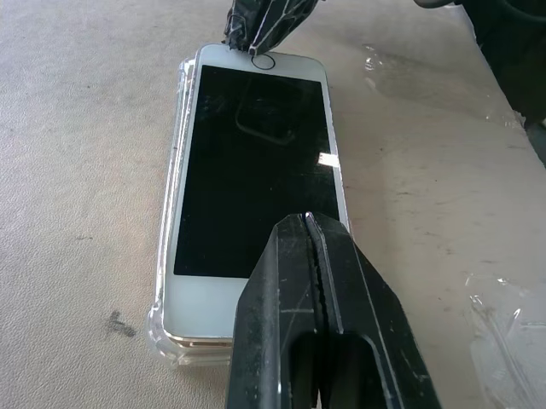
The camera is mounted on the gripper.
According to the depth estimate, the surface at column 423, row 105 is 18cm from the camera.
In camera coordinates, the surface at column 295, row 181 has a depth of 12cm.
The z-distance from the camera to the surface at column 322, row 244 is 7cm.
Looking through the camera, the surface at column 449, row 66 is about 21cm away.
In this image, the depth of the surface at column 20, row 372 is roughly 8cm.
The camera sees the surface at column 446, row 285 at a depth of 12cm.
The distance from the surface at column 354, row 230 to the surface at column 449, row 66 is 15cm.
